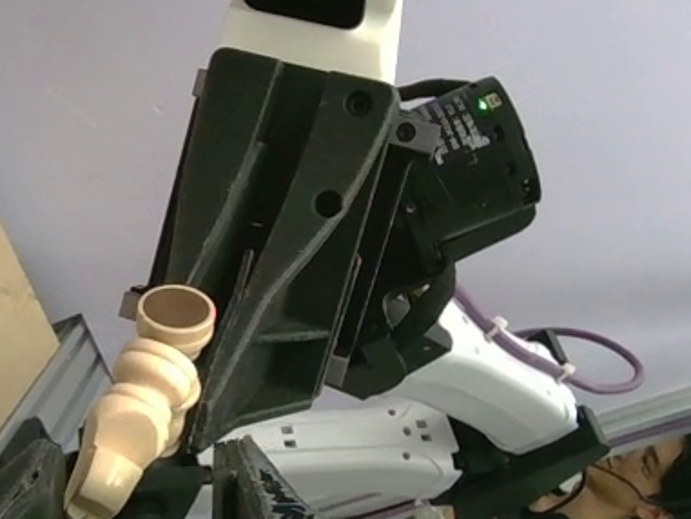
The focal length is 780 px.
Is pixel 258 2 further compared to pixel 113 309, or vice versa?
pixel 113 309

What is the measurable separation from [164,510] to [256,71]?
1.076 feet

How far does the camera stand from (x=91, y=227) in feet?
2.459

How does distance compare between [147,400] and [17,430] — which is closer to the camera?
[147,400]

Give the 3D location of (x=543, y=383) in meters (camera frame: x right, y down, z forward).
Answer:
(0.119, 0.078, 0.512)

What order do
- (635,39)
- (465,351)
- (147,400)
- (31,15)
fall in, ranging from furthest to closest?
(635,39)
(31,15)
(465,351)
(147,400)

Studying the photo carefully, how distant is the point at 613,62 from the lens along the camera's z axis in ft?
2.439

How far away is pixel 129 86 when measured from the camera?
715 millimetres

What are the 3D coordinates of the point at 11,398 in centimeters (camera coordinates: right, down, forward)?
(-27.0, 11.2, 58.9)

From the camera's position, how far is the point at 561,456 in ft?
1.756

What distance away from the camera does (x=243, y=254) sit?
211 millimetres

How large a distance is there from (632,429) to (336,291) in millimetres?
665

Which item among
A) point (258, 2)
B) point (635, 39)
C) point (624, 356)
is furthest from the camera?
point (624, 356)

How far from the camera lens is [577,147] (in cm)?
76.3

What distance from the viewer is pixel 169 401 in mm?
150

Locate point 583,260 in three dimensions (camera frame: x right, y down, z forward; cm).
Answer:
(21.7, 0.4, 79.5)

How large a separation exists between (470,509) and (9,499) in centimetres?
50.8

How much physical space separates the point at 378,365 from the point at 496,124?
0.123 meters

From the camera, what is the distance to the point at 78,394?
0.710m

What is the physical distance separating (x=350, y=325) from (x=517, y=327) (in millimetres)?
574

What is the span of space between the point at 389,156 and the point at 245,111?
0.050 m

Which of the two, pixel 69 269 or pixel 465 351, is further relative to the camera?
pixel 69 269

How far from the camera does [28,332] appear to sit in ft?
2.176
